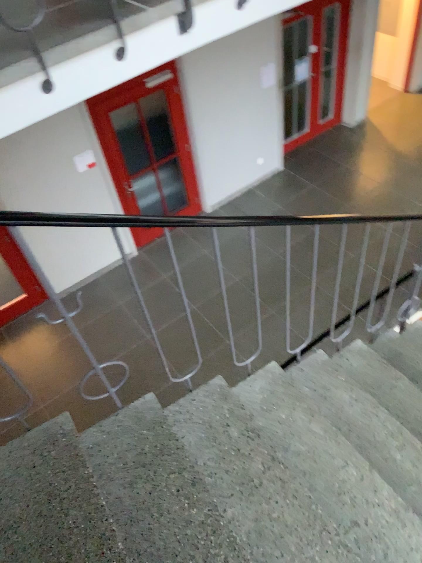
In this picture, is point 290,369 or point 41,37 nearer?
point 41,37

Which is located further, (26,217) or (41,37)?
(41,37)

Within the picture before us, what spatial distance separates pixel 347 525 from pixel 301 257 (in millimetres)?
969

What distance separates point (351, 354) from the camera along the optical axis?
249 centimetres

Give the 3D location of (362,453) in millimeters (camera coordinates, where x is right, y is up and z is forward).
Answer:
(650, -755, 1980)

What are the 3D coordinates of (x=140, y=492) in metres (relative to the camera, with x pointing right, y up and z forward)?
(-0.22, -0.70, 1.50)

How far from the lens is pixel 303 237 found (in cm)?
174

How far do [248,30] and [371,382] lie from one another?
5.69ft

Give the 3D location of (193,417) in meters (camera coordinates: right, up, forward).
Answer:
(-0.07, -0.57, 1.85)

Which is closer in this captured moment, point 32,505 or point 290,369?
point 32,505

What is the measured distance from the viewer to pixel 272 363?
2.12 metres

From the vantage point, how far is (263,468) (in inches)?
67.1

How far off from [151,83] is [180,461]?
1428 mm

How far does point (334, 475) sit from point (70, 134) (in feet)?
14.0

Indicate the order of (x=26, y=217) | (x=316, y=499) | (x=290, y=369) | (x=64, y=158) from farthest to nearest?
1. (x=64, y=158)
2. (x=290, y=369)
3. (x=316, y=499)
4. (x=26, y=217)

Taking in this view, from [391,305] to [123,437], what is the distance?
172 centimetres

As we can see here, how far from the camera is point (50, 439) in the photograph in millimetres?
1498

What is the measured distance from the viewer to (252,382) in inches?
81.3

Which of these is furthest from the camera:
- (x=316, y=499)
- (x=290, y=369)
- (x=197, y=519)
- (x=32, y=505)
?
(x=290, y=369)

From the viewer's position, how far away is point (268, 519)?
5.12ft

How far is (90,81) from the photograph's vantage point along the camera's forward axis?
1646 millimetres

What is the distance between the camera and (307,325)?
2.07 m

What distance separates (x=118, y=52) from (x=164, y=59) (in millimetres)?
210
